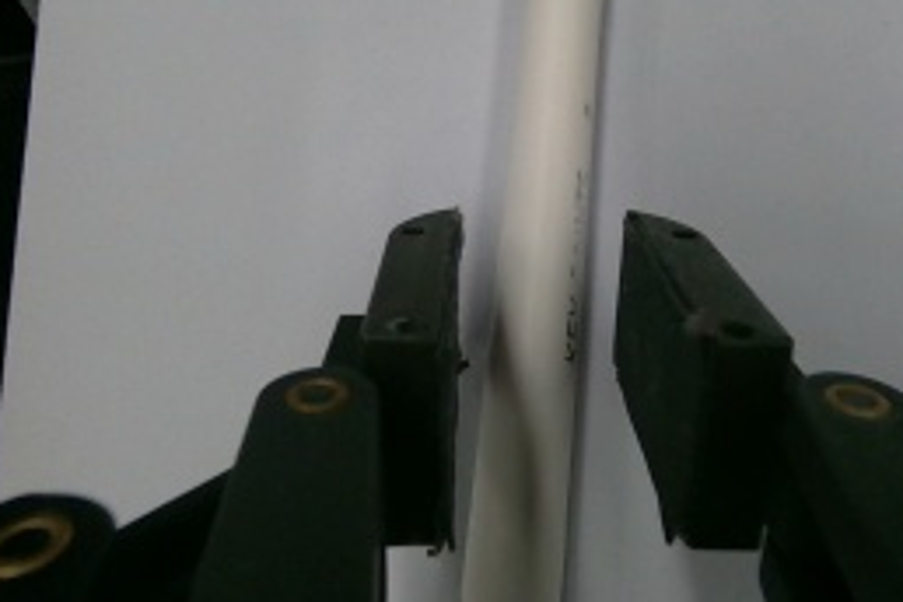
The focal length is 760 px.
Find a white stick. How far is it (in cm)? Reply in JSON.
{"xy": [523, 453], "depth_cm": 10.1}
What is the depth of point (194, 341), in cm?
12.1
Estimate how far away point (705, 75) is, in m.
0.127
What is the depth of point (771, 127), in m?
0.123
